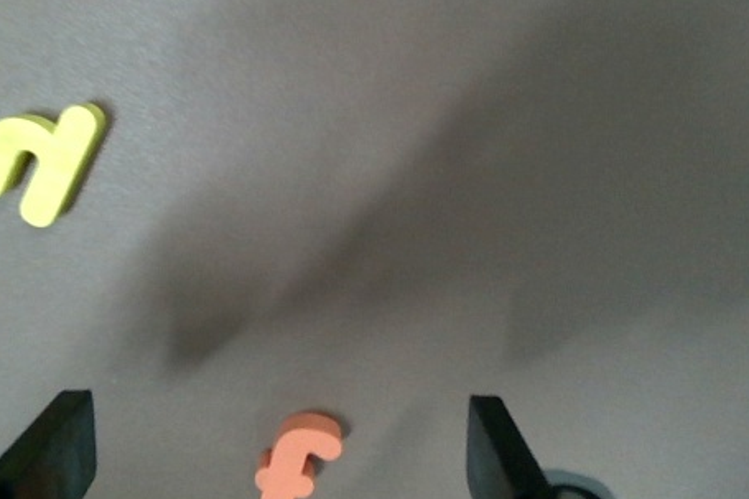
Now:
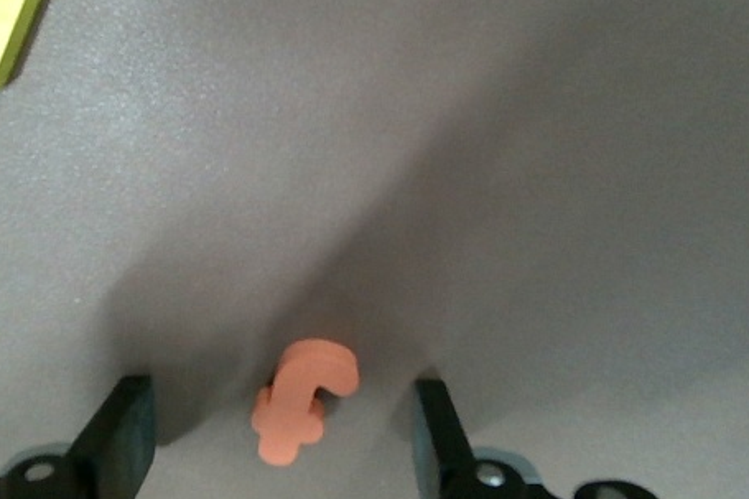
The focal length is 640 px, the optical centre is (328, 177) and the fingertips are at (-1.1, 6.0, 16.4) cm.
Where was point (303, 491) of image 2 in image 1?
out of view
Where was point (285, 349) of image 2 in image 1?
[282, 423]
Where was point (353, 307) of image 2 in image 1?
[338, 382]
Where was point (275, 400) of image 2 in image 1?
[274, 464]
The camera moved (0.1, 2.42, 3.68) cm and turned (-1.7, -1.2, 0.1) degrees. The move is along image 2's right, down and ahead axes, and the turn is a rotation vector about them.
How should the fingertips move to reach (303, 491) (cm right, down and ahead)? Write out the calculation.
In image 1: out of view, so can't triangulate
Depth by eye ≈ 15.6 cm
Right of the camera = (x - centre x) × depth / focal length = (303 - 328) × 15.6 / 640 = -0.6 cm
Down from the camera = (y - centre y) × depth / focal length = (491 - 177) × 15.6 / 640 = 7.7 cm
Offset = (right, down, depth) - fingertips = (-0.6, 7.7, 15.6) - (-1.1, 6.0, 16.4) = (0.5, 1.7, -0.8) cm
Would closing now pinch that exact spot? maybe
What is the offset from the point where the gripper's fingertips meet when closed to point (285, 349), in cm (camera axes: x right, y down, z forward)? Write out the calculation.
In image 1: (282, 423)
Lens distortion: small
With the camera's turn undone = (282, 423) rotated by (1.7, 1.2, -0.1) degrees = (296, 401)
Parallax in y = 401 - 349 = 52 px
Pixels from centre = 401 - 177 = 224 px
Depth = (focal length × move down - pixels from centre × move ahead) / parallax = (640 × 2.42 - 224 × 3.68) / 52 = (1548.8 - 824.32) / 52 = 724.48 / 52 = 13.9 cm
Right of the camera = (x - centre x) × depth / focal length = (285 - 328) × 13.9 / 640 = -0.9 cm
Down from the camera = (y - centre y) × depth / focal length = (349 - 177) × 13.9 / 640 = 3.7 cm
Offset = (right, down, depth) - fingertips = (-0.9, 3.7, 13.9) - (-1.1, 6.0, 16.4) = (0.2, -2.3, -2.5) cm
Would closing now pinch that exact spot? no
